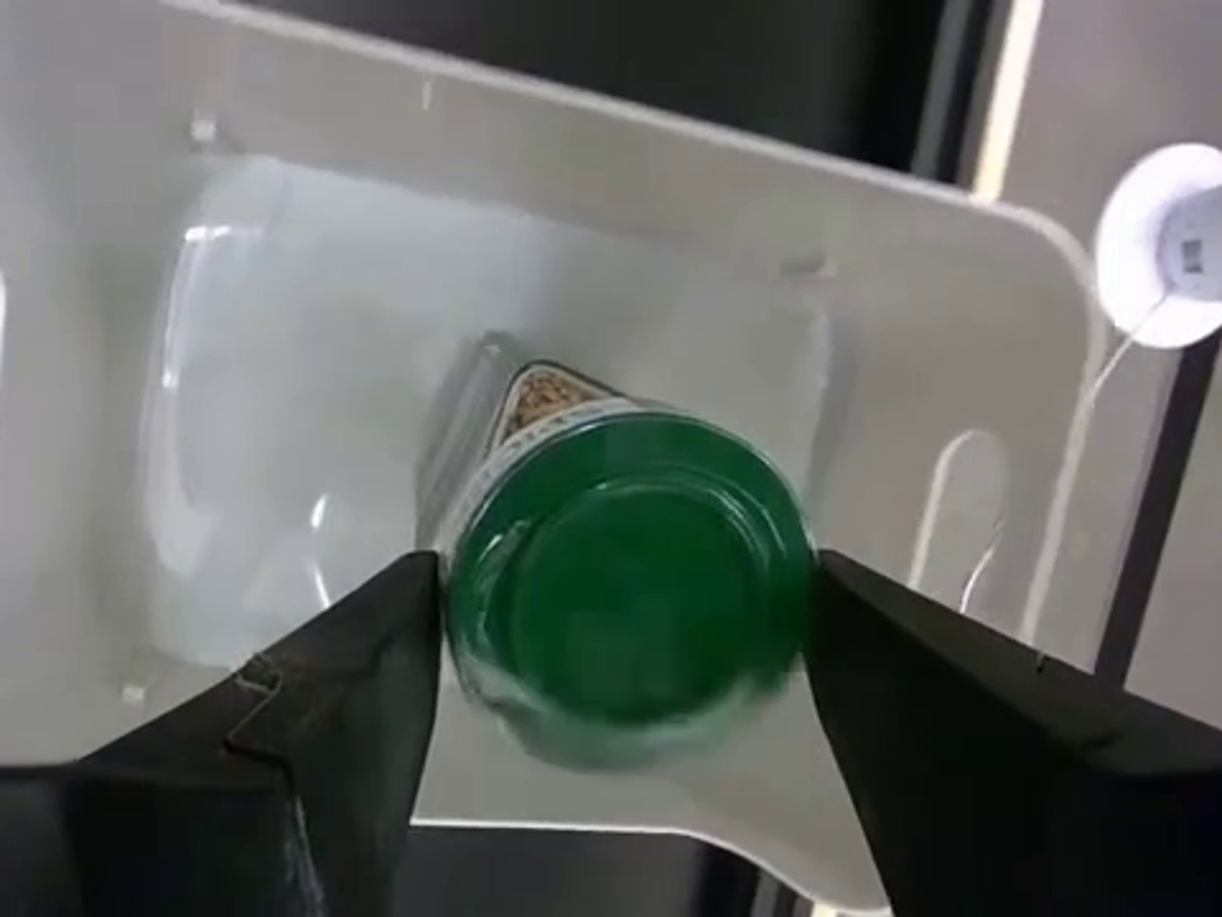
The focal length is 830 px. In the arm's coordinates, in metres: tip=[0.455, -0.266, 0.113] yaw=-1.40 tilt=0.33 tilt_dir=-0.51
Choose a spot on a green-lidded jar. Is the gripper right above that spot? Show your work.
Green-lidded jar: at (625, 546)
Spot straight below the gripper: (641, 590)
Error right in the image ≈ -0.005 m
Error up in the image ≈ 0.008 m
Image right, in the arm's axes = (cos(yaw), sin(yaw)) = (cos(-1.40), sin(-1.40)) = (0.170, -0.985)
Image up, in the arm's axes = (-sin(yaw), cos(yaw)) = (0.985, 0.170)
Move = error right * image right + error up * image up = -0.005 * (0.170, -0.985) + 0.008 * (0.985, 0.170) = (0.007, 0.006) m
Target = tip + move = (0.455, -0.266) + (0.007, 0.006) = (0.462, -0.260) m
Length of the move = sqrt(0.007^2 + 0.006^2) = 0.009 m
Lined up (within 0.02 m)? 0.009 < 0.02, so yes
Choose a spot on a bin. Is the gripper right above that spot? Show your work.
Bin: at (263, 199)
Spot straight below the gripper: (641, 590)
Error right in the image ≈ -0.058 m
Error up in the image ≈ 0.067 m
Image right, in the arm's axes = (cos(yaw), sin(yaw)) = (cos(-1.40), sin(-1.40)) = (0.170, -0.985)
Image up, in the arm's axes = (-sin(yaw), cos(yaw)) = (0.985, 0.170)
Move = error right * image right + error up * image up = -0.058 * (0.170, -0.985) + 0.067 * (0.985, 0.170) = (0.056, 0.069) m
Target = tip + move = (0.455, -0.266) + (0.056, 0.069) = (0.511, -0.197) m
Length of the move = sqrt(0.056^2 + 0.069^2) = 0.089 m
Lined up (within 0.02 m)? 0.089 >= 0.02, so no
